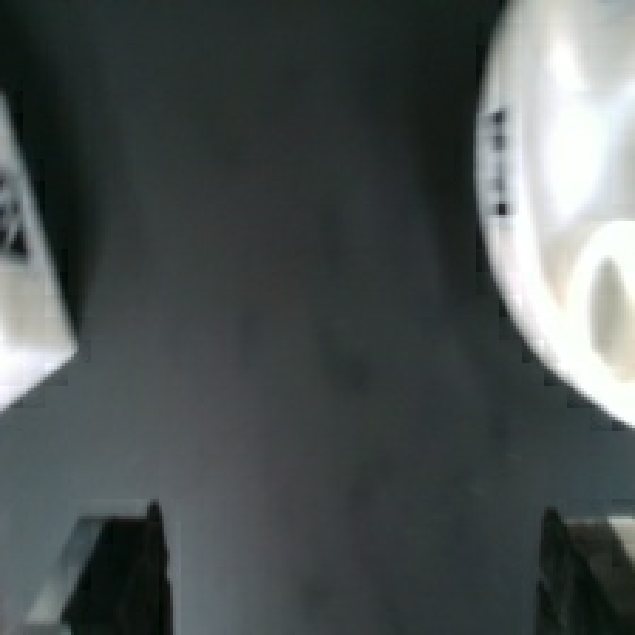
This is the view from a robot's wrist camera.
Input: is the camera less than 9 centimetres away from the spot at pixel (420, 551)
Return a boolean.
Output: False
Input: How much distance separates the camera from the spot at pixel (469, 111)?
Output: The spot at pixel (469, 111) sits about 16.8 centimetres away.
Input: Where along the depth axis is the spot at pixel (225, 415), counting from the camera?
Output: It's roughly 18.0 centimetres from the lens.
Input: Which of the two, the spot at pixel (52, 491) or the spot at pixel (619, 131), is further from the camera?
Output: The farther one is the spot at pixel (52, 491).
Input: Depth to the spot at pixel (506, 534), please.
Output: Around 17.8 centimetres.
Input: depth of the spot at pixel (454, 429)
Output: Around 17.6 centimetres.
